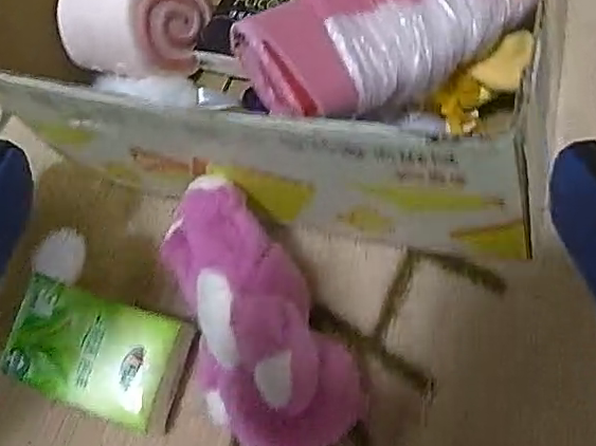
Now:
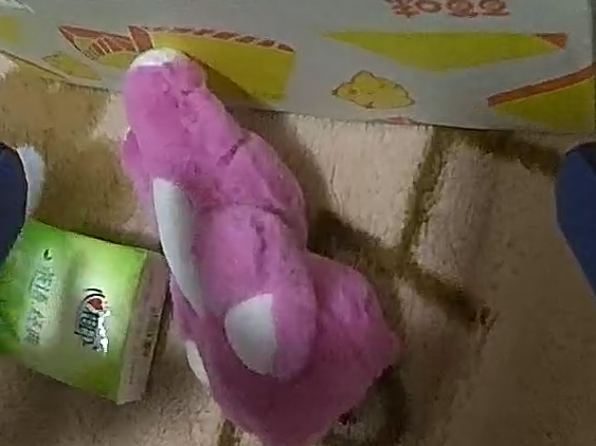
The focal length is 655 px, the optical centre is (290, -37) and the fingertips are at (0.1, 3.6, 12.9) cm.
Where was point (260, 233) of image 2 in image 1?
[284, 313]
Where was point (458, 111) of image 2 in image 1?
[426, 239]
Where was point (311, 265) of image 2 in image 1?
[315, 337]
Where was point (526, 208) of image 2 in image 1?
[469, 312]
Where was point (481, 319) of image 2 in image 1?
[430, 387]
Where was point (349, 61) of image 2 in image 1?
[353, 199]
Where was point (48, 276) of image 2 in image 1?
[99, 335]
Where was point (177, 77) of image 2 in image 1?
[227, 199]
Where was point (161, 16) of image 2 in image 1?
[221, 155]
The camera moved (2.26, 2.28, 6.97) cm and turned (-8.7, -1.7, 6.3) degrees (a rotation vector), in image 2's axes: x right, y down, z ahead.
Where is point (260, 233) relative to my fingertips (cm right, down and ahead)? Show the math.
Match in image 1: (284, 313)
Lens distortion: too large to triangulate
Depth ~ 14.8 cm
Right of the camera ~ -0.7 cm
Down from the camera ~ 6.5 cm
Offset = (right, down, depth) - fingertips = (-0.7, 6.5, 14.8) - (0.1, 3.6, 12.9) = (-0.8, 2.9, 1.9) cm
Between the fingers? no
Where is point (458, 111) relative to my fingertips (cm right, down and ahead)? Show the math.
Match in image 1: (426, 239)
Lens distortion: too large to triangulate
Depth ~ 18.0 cm
Right of the camera ~ 4.8 cm
Down from the camera ~ 4.3 cm
Offset = (right, down, depth) - fingertips = (4.8, 4.3, 18.0) - (0.1, 3.6, 12.9) = (4.7, 0.7, 5.1) cm
Between the fingers? no
